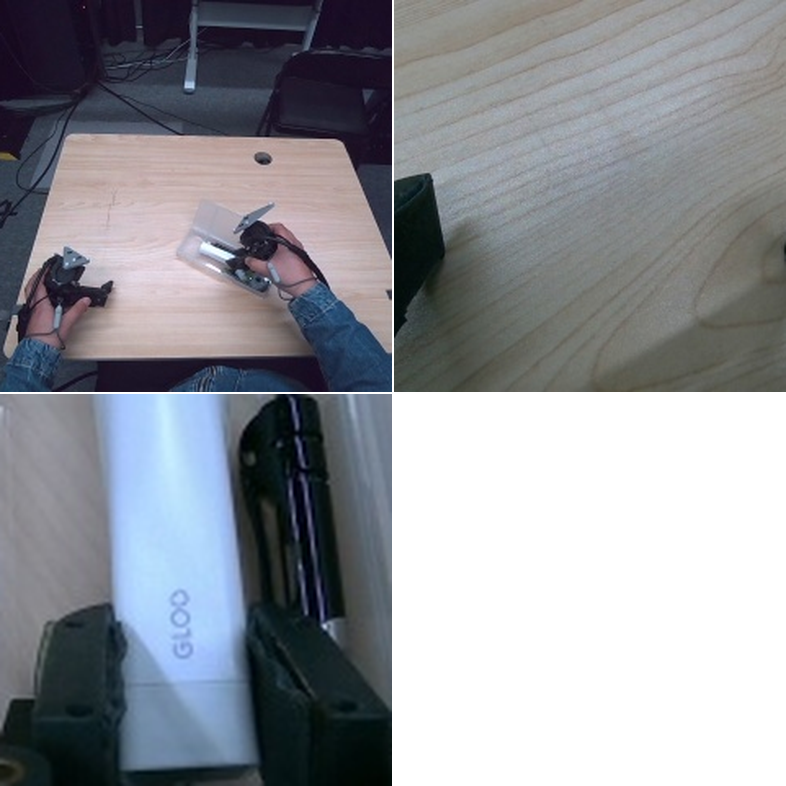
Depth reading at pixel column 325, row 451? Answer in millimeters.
133 millimeters
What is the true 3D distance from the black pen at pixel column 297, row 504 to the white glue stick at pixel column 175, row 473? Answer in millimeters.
36 millimeters
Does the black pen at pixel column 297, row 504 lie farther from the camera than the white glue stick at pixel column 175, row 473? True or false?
true
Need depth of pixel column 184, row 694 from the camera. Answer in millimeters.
90 millimeters
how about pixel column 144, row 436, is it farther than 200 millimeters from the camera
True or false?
false
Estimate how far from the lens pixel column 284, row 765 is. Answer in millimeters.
81 millimeters
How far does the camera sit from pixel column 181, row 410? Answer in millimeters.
103 millimeters
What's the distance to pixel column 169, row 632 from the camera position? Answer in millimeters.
93 millimeters
